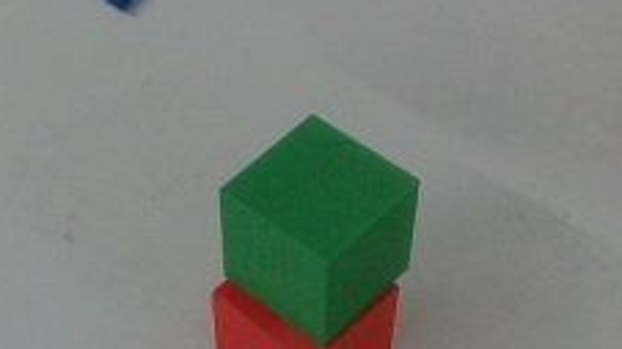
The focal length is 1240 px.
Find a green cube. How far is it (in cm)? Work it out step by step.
Position in the image: (317, 201)
Opposite edges: (259, 301), (372, 151)
Size in pixels = √((372 − 259)² + (301 − 151)²) = 188 px
Physical size ≈ 6.7 cm
Depth = focal length × physical size ÷ size in pixels = 1240 × 6.7 ÷ 188 = 44.2 cm
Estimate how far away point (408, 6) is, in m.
0.634
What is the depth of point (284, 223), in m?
0.409
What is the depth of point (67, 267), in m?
0.540
